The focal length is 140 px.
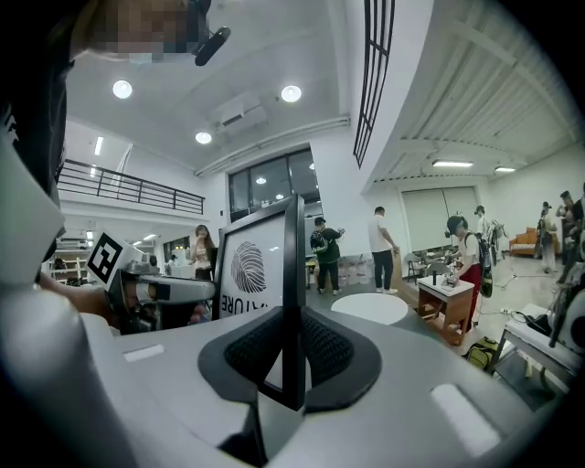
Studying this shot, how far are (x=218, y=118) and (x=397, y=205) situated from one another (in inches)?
238.23

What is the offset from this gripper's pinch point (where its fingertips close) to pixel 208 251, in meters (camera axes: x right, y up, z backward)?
(-1.057, -0.114, -1.499)

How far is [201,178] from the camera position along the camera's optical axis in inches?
205.80

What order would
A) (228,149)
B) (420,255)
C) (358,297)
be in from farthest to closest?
(228,149) > (420,255) > (358,297)

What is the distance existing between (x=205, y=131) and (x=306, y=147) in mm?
3596

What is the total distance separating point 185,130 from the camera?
318.6 centimetres

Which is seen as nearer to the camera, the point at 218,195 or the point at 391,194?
the point at 391,194

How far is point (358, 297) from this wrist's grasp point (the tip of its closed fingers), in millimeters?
1143

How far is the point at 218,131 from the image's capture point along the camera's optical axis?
354.4 cm

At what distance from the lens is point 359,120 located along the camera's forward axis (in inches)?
92.23

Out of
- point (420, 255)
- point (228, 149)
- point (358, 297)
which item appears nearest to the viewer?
point (358, 297)

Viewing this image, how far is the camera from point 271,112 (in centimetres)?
341.6

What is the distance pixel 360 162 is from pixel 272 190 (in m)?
2.975

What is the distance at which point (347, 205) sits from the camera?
12.352 ft

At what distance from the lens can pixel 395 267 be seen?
3277 mm

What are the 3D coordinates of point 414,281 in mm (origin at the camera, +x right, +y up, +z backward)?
(3186, -1132, -2839)

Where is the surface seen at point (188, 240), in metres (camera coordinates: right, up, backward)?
(-5.093, -0.106, -5.881)

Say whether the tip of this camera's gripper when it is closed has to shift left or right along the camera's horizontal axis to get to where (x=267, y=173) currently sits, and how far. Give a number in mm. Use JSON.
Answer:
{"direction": "left", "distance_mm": 929}

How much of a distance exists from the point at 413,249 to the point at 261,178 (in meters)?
5.582

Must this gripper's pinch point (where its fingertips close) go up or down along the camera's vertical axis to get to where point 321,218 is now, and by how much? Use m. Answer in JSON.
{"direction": "up", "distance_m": 0.500}

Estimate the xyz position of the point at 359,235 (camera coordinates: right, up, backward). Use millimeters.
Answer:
(1882, 92, -3657)

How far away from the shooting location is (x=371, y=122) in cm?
197.4

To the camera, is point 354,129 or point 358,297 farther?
point 354,129

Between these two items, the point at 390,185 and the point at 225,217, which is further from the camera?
the point at 225,217

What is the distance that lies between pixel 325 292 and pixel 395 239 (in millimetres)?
2448

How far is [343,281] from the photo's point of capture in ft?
10.778

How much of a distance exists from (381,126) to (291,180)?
339.0 centimetres
